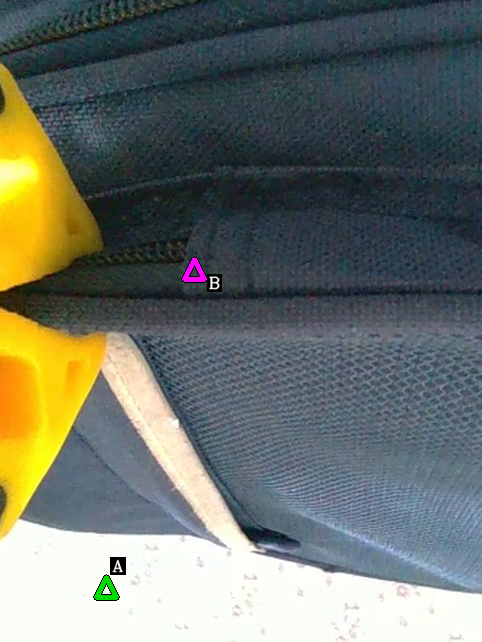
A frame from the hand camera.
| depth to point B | 7.5 centimeters. |
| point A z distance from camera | 65.7 centimeters. |
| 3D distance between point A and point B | 67.0 centimeters. |
